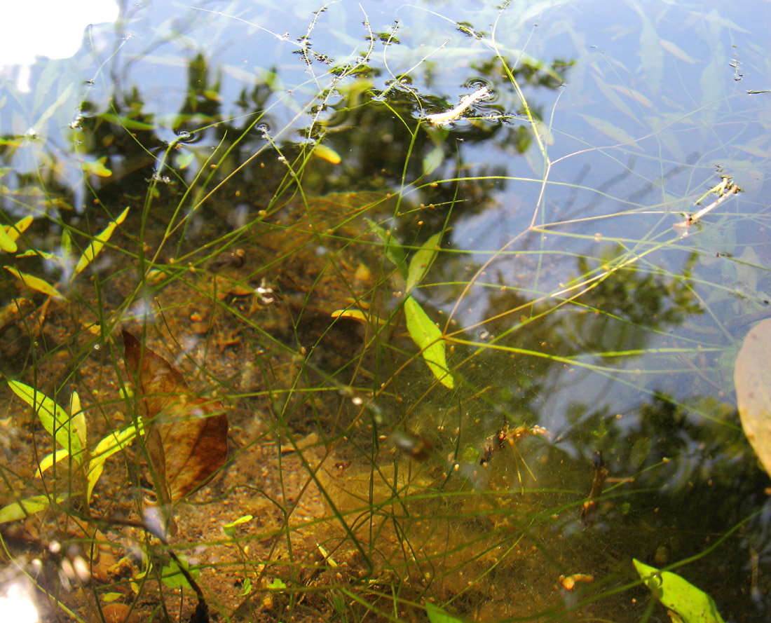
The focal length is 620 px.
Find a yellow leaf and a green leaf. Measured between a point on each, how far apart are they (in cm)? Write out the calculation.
Yellow leaf: at (99, 242), depth ≈ 33.9 cm
Green leaf: at (428, 340), depth ≈ 30.1 cm
Gap across the image ≈ 18.5 cm
Depth gap = 33.9 - 30.1 = 3.8 cm
Straight-line distance = √(gap across the image² + depth gap²) = √(18.5² + 3.8²) = 18.9 cm
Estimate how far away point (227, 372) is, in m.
0.315
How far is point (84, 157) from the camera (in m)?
0.394
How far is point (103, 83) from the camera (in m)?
0.439
